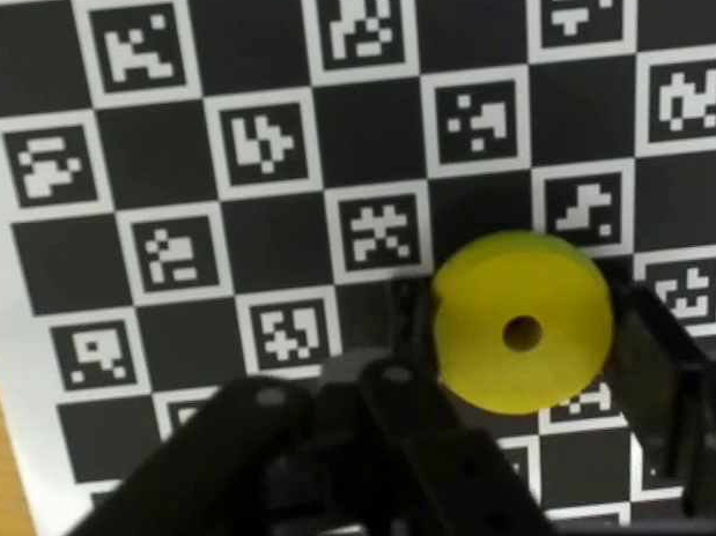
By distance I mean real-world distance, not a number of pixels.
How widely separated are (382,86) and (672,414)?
0.244ft

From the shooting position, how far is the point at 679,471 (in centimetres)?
13.8

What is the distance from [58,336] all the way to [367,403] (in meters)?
0.079

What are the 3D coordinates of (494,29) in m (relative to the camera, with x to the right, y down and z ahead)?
(0.025, -0.043, 0.150)

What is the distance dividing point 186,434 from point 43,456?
84mm

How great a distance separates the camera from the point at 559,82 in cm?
15.4

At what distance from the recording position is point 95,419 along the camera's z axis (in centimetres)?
17.8

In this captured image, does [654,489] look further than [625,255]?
Yes

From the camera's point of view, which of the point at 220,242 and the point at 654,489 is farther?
the point at 654,489

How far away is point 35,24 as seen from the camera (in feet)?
0.482

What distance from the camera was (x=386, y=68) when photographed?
15.2 centimetres

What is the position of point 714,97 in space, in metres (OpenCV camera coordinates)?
(0.066, -0.032, 0.156)

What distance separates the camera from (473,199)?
0.532 feet

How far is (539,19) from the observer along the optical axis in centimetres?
14.9

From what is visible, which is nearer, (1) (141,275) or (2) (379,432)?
(2) (379,432)

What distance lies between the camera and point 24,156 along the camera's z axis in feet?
0.512

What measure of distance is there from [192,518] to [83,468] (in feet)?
0.313

